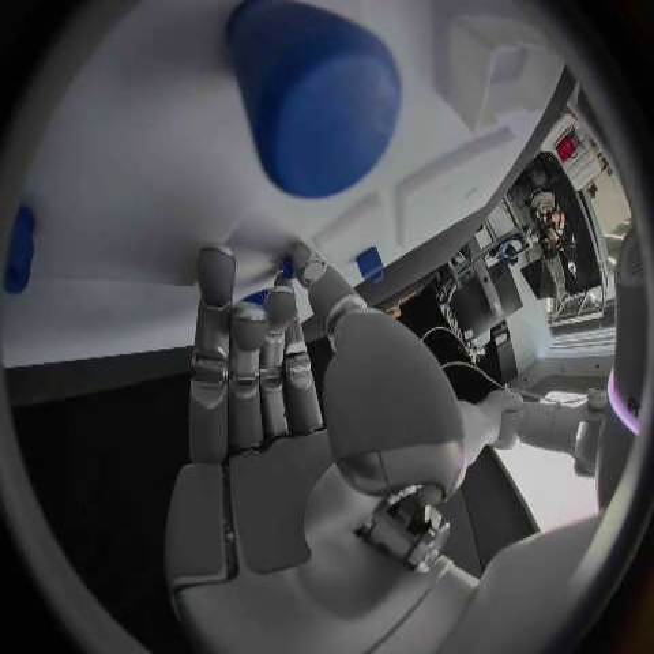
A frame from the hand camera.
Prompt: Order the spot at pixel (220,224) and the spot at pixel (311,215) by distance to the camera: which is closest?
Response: Going with the spot at pixel (220,224).

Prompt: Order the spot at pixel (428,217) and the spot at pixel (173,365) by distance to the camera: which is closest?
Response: Going with the spot at pixel (428,217).

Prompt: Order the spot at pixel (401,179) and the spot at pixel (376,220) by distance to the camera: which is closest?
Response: Going with the spot at pixel (401,179).

